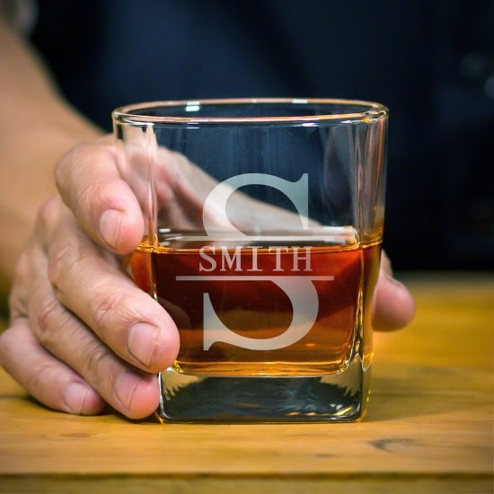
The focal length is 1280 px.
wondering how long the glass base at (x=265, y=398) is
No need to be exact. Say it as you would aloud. sixty-two millimetres
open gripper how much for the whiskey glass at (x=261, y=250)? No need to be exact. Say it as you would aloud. seventy-five millimetres
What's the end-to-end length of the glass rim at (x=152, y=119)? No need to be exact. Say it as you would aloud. eighty-two millimetres
